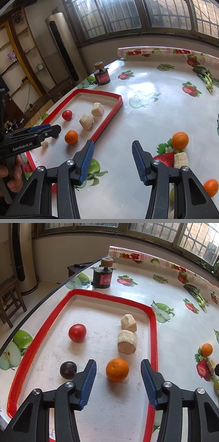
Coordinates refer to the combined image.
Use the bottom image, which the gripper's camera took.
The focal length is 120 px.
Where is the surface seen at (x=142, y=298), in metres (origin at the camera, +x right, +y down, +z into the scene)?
(0.100, -0.104, 0.331)

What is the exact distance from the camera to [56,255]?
128.4 centimetres

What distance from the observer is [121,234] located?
3.086 ft

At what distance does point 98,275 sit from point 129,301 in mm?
127

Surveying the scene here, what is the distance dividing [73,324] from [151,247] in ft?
4.154

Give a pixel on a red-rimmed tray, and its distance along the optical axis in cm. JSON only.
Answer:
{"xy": [153, 329], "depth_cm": 22.8}

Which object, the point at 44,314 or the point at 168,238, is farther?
the point at 168,238

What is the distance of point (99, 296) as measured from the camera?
26.8 cm

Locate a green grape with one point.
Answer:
(218, 383)

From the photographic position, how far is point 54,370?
170mm

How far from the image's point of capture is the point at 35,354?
0.168m

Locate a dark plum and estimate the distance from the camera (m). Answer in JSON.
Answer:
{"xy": [68, 369], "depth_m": 0.153}

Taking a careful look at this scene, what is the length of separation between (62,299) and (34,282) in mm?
1834

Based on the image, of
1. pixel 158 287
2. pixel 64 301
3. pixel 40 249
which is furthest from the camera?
pixel 40 249

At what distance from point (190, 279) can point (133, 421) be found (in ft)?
2.261

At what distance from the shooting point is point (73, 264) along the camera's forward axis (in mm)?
1362

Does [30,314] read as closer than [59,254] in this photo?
Yes

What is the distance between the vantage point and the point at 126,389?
167mm

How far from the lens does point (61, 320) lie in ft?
0.775

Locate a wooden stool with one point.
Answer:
(6, 299)

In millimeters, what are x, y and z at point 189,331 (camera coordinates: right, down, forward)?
(226, -3, 272)
